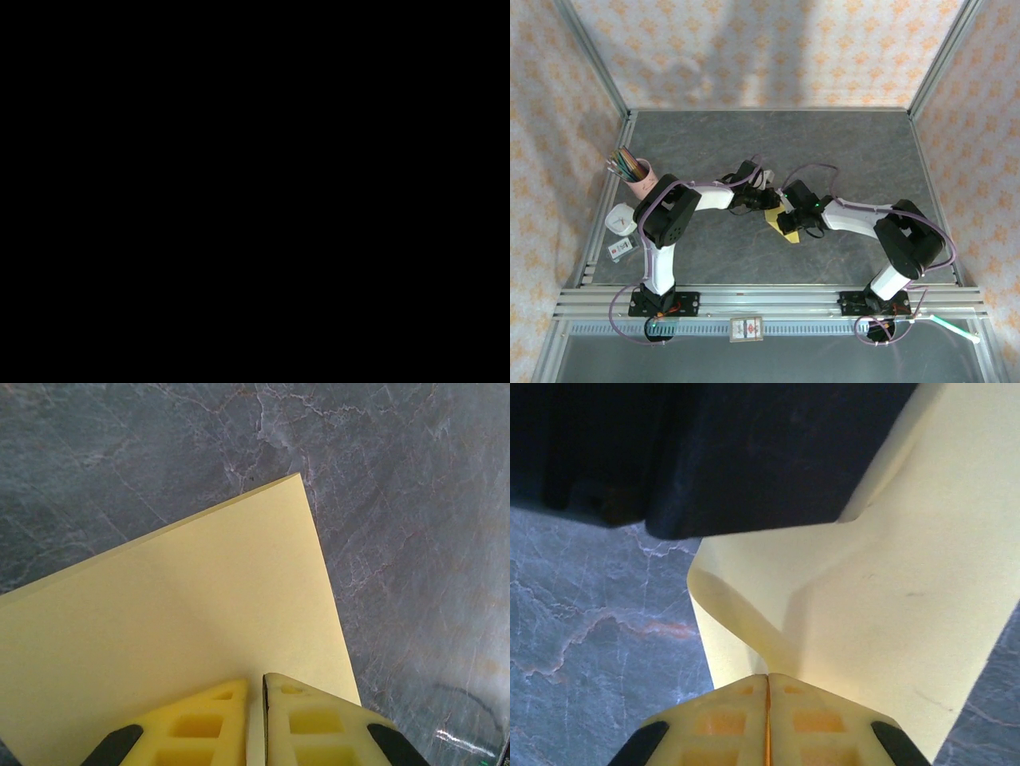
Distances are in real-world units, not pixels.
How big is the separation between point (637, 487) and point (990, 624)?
9.7cm

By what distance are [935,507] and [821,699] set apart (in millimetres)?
64

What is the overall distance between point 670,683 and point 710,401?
108mm

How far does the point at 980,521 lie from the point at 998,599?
22 mm

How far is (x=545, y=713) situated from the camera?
0.466ft

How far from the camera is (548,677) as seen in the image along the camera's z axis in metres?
0.141

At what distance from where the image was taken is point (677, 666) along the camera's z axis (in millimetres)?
120

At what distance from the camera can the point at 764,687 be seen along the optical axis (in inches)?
3.10

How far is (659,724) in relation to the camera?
63mm

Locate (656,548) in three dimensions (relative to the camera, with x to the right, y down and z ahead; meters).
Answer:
(-0.044, -0.009, 0.121)

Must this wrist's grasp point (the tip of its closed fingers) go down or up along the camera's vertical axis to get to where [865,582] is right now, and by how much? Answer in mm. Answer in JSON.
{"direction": "up", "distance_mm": 32}

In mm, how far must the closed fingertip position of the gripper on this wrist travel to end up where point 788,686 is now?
15

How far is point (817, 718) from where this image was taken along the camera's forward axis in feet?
0.222

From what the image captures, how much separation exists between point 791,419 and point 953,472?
0.217ft

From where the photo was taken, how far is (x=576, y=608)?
0.441 feet

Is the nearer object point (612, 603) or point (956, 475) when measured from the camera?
point (956, 475)

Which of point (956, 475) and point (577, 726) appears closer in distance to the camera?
point (956, 475)

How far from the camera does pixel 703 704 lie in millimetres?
71

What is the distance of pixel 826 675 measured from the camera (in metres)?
0.089

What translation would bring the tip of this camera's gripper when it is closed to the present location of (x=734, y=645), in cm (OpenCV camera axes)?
(-1.1, -1.2, 0.5)

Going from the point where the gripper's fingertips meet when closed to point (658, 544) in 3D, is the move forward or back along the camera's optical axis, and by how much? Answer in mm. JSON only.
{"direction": "forward", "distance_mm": 27}

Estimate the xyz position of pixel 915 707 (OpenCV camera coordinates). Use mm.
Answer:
(45, 41, 94)

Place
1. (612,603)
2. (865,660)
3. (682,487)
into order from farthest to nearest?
(612,603) → (865,660) → (682,487)

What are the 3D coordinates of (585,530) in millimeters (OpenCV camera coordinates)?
(-78, -18, 132)

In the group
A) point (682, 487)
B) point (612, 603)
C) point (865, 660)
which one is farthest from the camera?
point (612, 603)

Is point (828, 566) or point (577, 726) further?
point (577, 726)

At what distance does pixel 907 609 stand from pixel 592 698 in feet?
0.432
